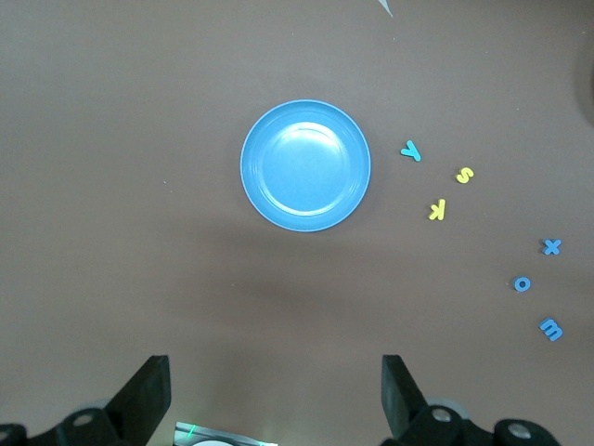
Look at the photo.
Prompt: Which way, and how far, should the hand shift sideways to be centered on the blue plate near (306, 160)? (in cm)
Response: It comes to 2.0 centimetres right.

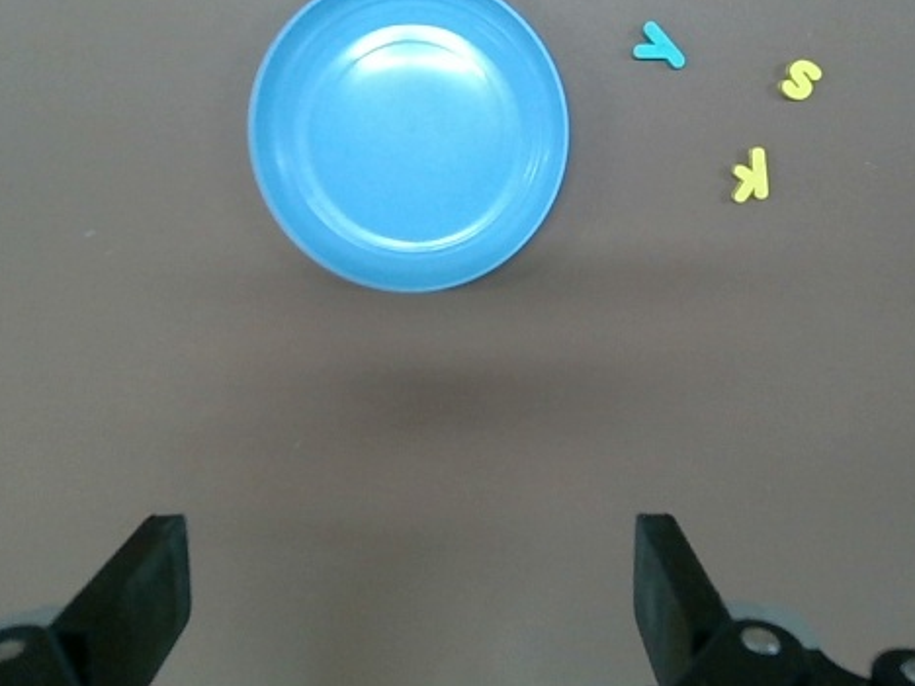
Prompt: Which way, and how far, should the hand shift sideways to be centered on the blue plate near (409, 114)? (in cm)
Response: It comes to 2.3 centimetres left.

